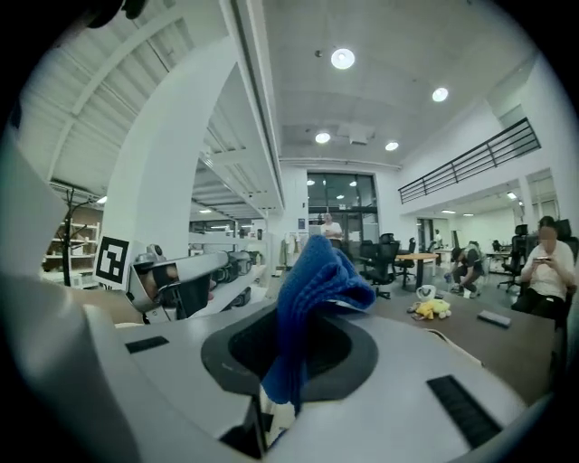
depth of the surface at (x=186, y=223)
Measure in cm. Roughly is fine. Say it as you would aloud.
Answer: Forty centimetres.
Which of these is closer to the viewer: the surface at (x=173, y=254) or the surface at (x=178, y=305)?
Answer: The surface at (x=178, y=305).
Depth to the surface at (x=336, y=173), please. Measure in cm. Roughly is fine. Say it as you would aloud.
Answer: Six hundred sixteen centimetres.
Can you measure the surface at (x=297, y=221) to the surface at (x=336, y=173) in cm? Roughly is fine. Say it as you would aloud.
Answer: Three hundred eleven centimetres.
I need to know: is the surface at (x=297, y=221) nearer the camera than the surface at (x=180, y=172) is?
Answer: No.
